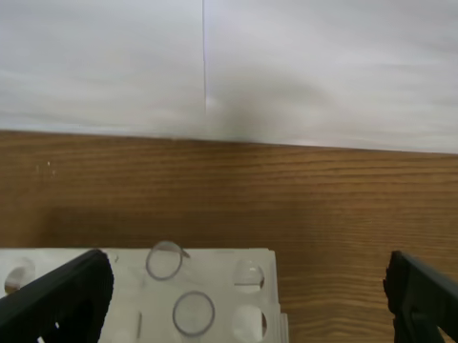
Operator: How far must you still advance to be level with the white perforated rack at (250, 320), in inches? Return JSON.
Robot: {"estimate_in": 1.1}
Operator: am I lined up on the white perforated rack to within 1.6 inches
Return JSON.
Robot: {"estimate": false}
